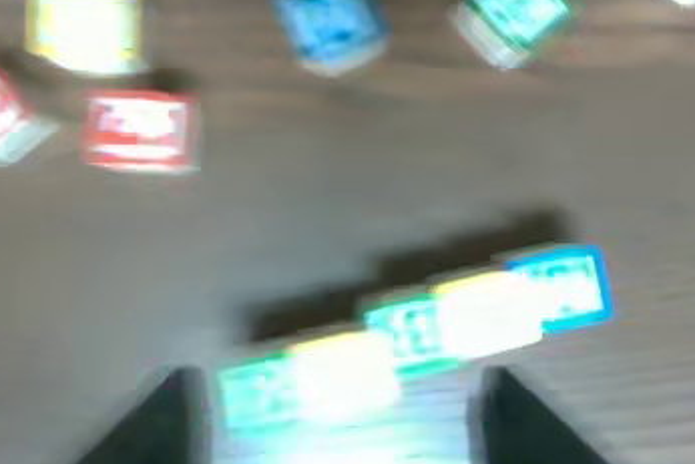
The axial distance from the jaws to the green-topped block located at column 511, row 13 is 19.7cm.
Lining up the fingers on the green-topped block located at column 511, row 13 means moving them 7.2cm to the right and 1.4cm up.
